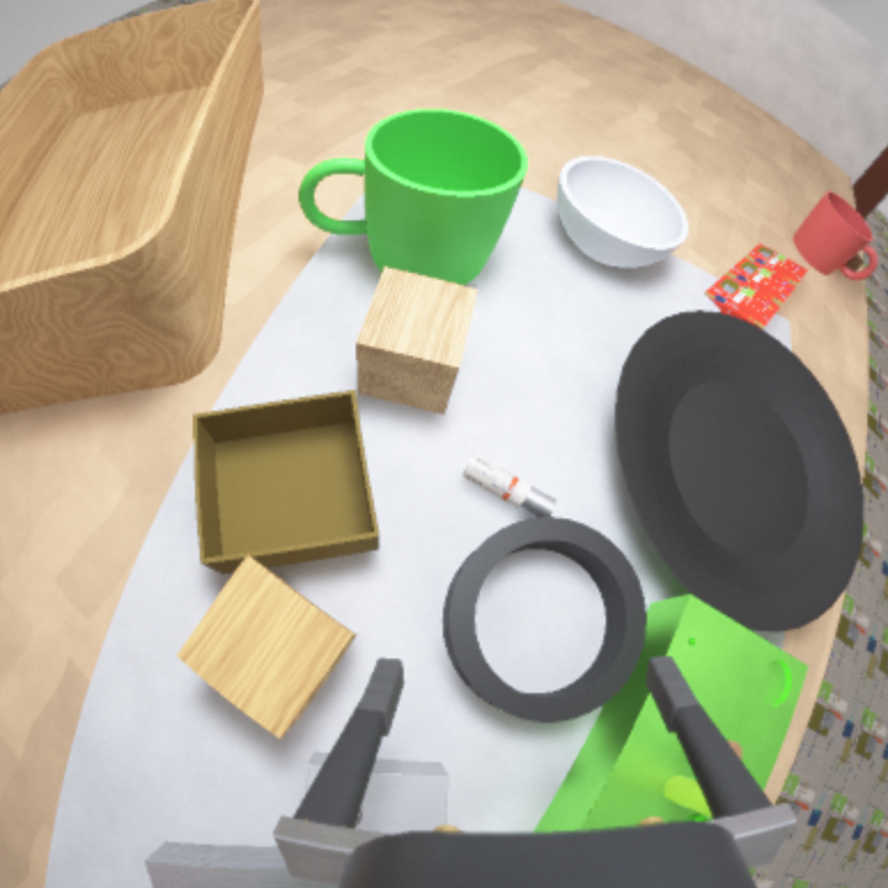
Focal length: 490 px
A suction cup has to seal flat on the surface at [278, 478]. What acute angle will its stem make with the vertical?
Approximately 0°.
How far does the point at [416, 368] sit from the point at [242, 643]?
Approximately 14.7 centimetres.
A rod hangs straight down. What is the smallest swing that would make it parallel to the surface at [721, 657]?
Approximately 90°.
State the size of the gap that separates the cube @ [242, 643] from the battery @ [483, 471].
Approximately 9.6 centimetres.
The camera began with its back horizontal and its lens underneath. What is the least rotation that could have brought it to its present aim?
Approximately 24°.
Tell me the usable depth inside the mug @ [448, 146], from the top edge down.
Approximately 8.4 centimetres.
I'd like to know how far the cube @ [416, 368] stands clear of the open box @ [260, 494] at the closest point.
Approximately 1.5 centimetres.
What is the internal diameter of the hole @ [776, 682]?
Approximately 2.6 centimetres.
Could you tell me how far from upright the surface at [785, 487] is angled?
Approximately 90°.
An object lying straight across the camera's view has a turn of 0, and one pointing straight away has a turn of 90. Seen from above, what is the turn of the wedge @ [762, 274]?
Approximately 41°.
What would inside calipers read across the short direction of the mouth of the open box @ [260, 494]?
Approximately 6.8 centimetres.
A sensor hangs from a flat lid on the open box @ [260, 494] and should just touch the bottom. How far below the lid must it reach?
Approximately 3.2 centimetres.
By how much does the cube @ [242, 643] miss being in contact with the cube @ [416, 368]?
Approximately 10.8 centimetres.
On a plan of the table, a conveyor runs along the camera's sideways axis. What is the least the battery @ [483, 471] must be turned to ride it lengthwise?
Approximately 29°.
